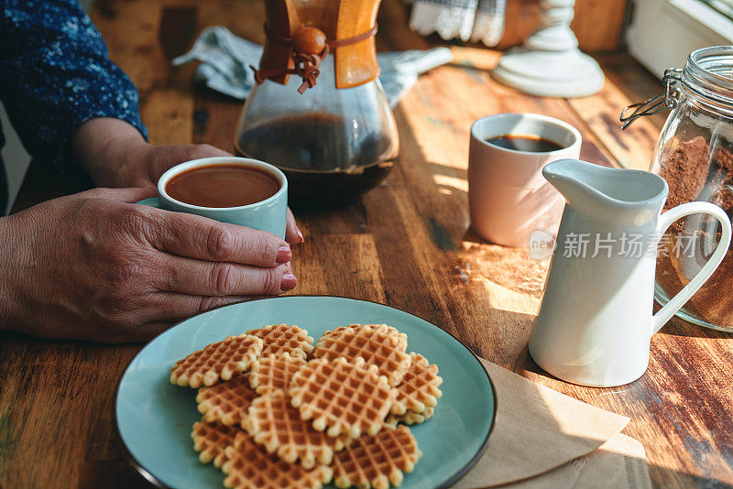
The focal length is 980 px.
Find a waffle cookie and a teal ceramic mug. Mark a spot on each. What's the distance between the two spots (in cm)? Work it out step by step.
Waffle cookie: at (342, 396), depth ≈ 53.5 cm
Teal ceramic mug: at (233, 215), depth ≈ 63.0 cm
Offset in the image plane ≈ 12.5 cm
Depth offset = 63.0 − 53.5 = 9.5 cm
Distance = √(offset in the image plane² + depth offset²) = √(12.5² + 9.5²) = 15.7 cm
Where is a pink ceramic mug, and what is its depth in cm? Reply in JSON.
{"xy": [516, 178], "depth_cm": 71.5}
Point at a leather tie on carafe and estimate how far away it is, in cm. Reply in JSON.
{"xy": [305, 59], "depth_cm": 69.9}
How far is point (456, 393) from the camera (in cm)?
56.1
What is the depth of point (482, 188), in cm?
73.4
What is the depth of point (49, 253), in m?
0.622
